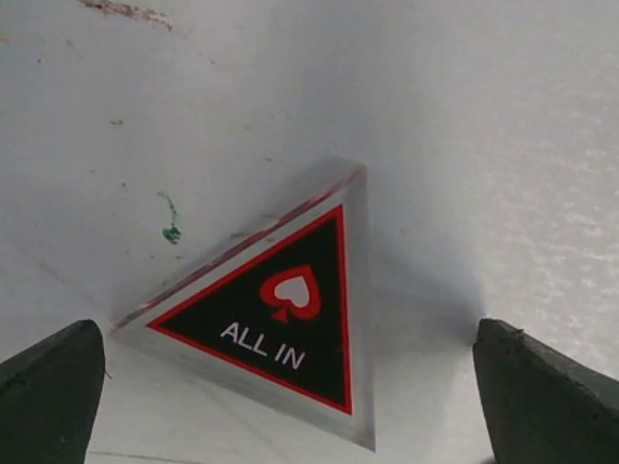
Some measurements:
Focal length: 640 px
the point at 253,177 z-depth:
14.0 centimetres
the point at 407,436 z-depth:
16.4 centimetres
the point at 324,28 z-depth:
12.9 centimetres
